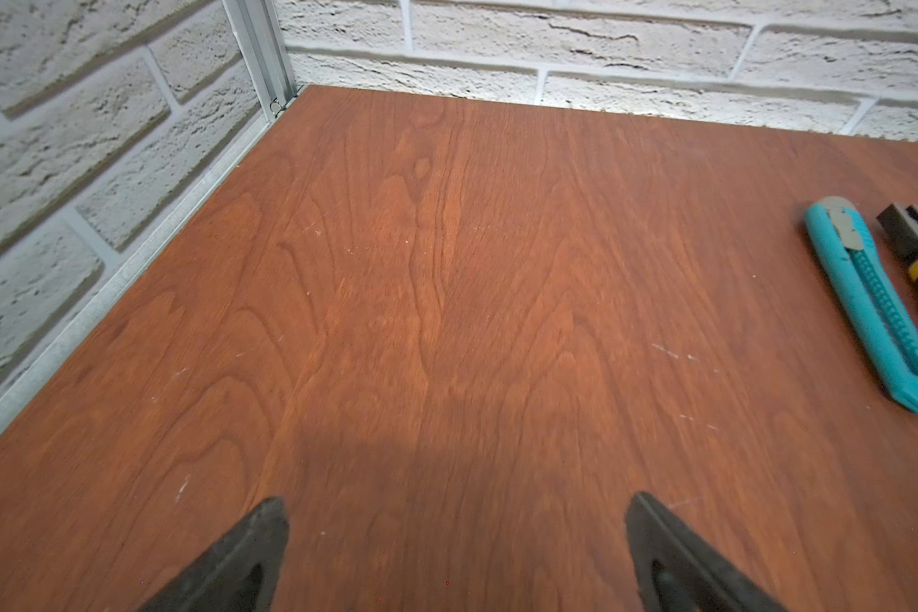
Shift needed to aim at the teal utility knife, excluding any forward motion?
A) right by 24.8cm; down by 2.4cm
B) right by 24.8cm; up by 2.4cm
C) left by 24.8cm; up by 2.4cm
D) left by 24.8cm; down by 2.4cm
B
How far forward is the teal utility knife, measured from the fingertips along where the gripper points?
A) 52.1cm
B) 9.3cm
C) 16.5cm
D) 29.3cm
C
